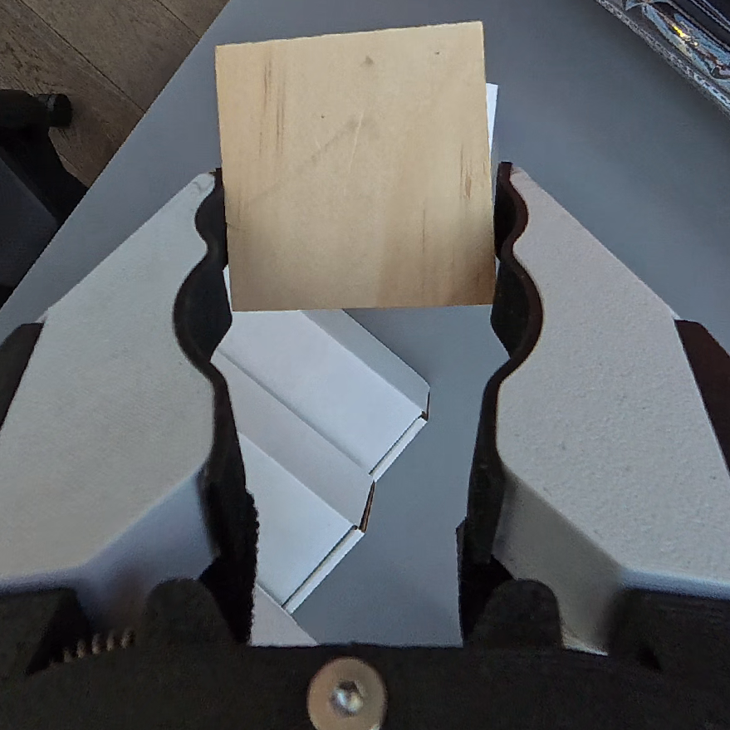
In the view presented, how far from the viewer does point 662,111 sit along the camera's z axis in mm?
372

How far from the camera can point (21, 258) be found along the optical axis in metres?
0.469

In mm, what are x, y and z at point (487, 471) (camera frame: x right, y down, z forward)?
(13, 10, 77)

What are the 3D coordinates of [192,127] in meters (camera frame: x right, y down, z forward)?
(-0.112, -0.157, 0.410)

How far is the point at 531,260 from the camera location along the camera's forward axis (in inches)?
4.02

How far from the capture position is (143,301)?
9.6 centimetres

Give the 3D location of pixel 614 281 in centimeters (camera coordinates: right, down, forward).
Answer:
(3.7, -1.3, 9.8)

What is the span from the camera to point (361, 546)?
486 mm

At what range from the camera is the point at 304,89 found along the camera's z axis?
0.112 metres

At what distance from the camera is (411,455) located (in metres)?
0.461

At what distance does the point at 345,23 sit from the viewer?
0.378 metres

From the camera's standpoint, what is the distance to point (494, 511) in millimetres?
77
